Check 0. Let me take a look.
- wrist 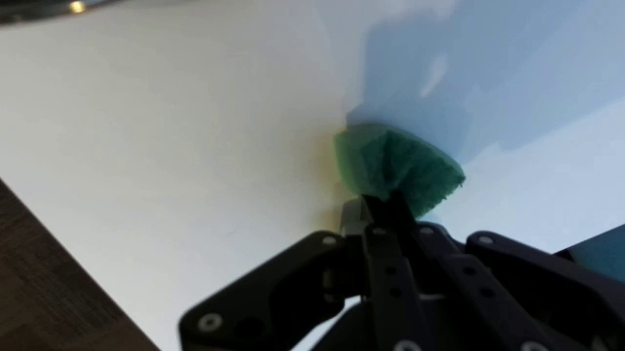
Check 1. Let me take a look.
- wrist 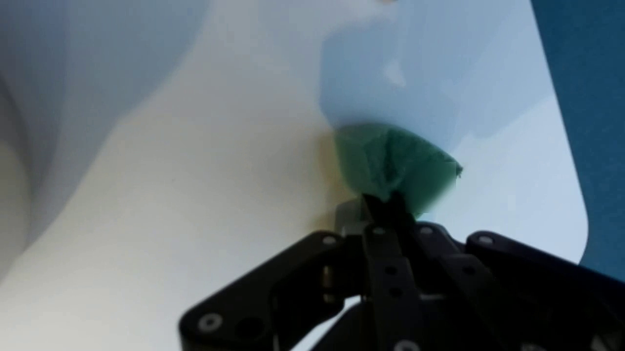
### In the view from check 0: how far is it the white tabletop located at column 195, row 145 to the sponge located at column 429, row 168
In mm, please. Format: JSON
{"estimate_mm": 106}

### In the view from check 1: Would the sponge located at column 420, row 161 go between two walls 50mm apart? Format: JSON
{"estimate": true}

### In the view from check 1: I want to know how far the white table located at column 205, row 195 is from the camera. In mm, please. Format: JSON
{"estimate_mm": 164}

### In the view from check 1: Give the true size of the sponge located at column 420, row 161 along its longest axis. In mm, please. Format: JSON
{"estimate_mm": 56}

